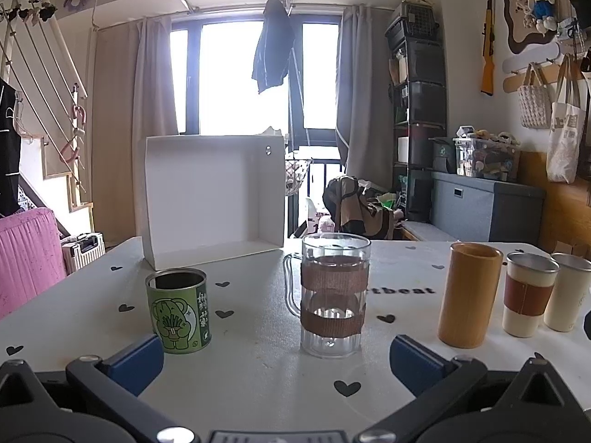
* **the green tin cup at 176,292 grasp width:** 68 mm
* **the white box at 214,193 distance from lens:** 765 mm
